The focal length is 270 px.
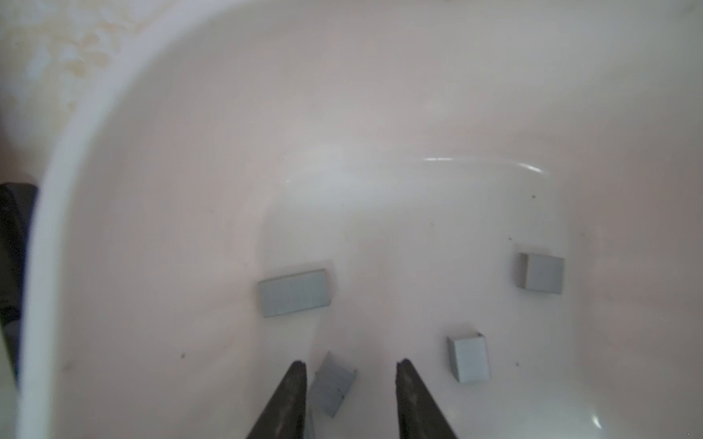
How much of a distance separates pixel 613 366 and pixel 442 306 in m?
0.07

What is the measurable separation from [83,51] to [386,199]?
14.3 cm

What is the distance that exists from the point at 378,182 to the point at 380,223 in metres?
0.01

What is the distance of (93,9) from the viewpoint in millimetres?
117

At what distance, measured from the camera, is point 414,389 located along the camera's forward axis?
7.7 cm

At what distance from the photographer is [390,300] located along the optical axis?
0.10 m

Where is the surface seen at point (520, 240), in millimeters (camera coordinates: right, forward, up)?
(67, 107, -8)

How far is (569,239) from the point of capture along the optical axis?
107 mm

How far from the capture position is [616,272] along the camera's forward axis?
0.10 m

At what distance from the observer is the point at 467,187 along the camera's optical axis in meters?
0.11

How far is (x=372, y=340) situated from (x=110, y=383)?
0.08 m

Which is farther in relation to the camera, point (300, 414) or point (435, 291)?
point (435, 291)

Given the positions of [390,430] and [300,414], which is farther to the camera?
[390,430]

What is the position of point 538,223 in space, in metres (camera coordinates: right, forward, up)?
(0.074, 0.107, -0.002)

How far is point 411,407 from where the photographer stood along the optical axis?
0.234 feet

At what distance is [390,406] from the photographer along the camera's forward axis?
103 mm
